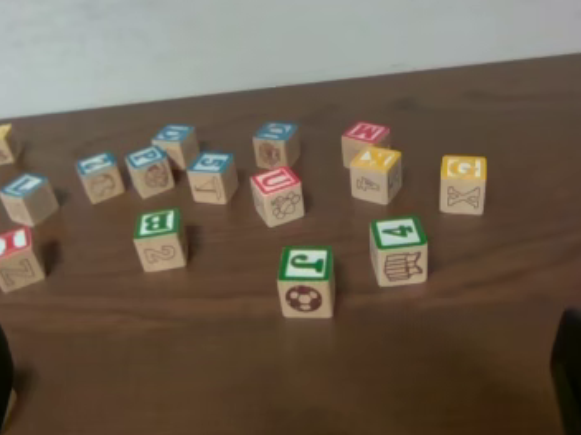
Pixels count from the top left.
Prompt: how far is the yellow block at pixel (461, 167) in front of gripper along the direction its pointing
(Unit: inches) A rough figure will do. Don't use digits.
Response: Eleven inches

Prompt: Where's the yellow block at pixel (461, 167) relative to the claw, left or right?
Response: Right

